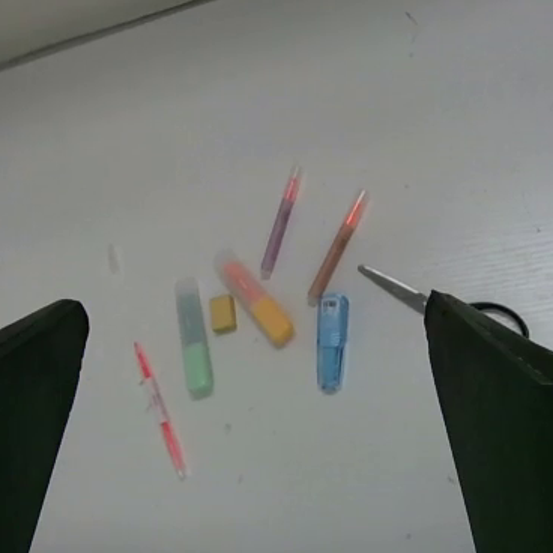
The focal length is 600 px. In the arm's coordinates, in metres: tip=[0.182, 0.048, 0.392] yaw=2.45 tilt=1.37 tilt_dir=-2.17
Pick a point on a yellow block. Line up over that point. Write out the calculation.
Yellow block: pixel (220, 307)
Going straight down, the gripper lands at: (458, 460)
Offset right in the image ≈ -0.203 m
Offset up in the image ≈ 0.149 m
Image right, in the arm's axes = (cos(yaw), sin(yaw)) = (cos(2.45), sin(2.45)) = (-0.770, 0.638)
Image up, in the arm's axes = (-sin(yaw), cos(yaw)) = (-0.638, -0.770)
Move = offset right × image right + offset up × image up = -0.203 × (-0.770, 0.638) + 0.149 × (-0.638, -0.770) = (0.061, -0.244) m
Goal = tip + move = (0.182, 0.048) + (0.061, -0.244) = (0.243, -0.196) m
Distance to move = √(0.061² + (-0.244)²) = 0.252 m
Lined up before the move (within 0.02 m)? 0.252 ≥ 0.02, so no
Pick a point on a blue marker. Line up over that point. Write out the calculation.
Blue marker: pixel (334, 304)
Going straight down, the gripper lands at: (458, 460)
Offset right in the image ≈ -0.087 m
Offset up in the image ≈ 0.135 m
Image right, in the arm's axes = (cos(yaw), sin(yaw)) = (cos(2.45), sin(2.45)) = (-0.770, 0.638)
Image up, in the arm's axes = (-sin(yaw), cos(yaw)) = (-0.638, -0.770)
Move = offset right × image right + offset up × image up = -0.087 × (-0.770, 0.638) + 0.135 × (-0.638, -0.770) = (-0.019, -0.159) m
Goal = tip + move = (0.182, 0.048) + (-0.019, -0.159) = (0.163, -0.111) m
Distance to move = √((-0.019)² + (-0.159)²) = 0.160 m
Lined up before the move (within 0.02 m)? 0.160 ≥ 0.02, so no
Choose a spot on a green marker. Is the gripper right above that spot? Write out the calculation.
Green marker: pixel (197, 359)
Going straight down, the gripper lands at: (458, 460)
Offset right in the image ≈ -0.226 m
Offset up in the image ≈ 0.100 m
Image right, in the arm's axes = (cos(yaw), sin(yaw)) = (cos(2.45), sin(2.45)) = (-0.770, 0.638)
Image up, in the arm's axes = (-sin(yaw), cos(yaw)) = (-0.638, -0.770)
Move = offset right × image right + offset up × image up = -0.226 × (-0.770, 0.638) + 0.100 × (-0.638, -0.770) = (0.110, -0.221) m
Goal = tip + move = (0.182, 0.048) + (0.110, -0.221) = (0.292, -0.173) m
Distance to move = √(0.110² + (-0.221)²) = 0.247 m
Lined up (within 0.02 m)? 0.247 ≥ 0.02, so no
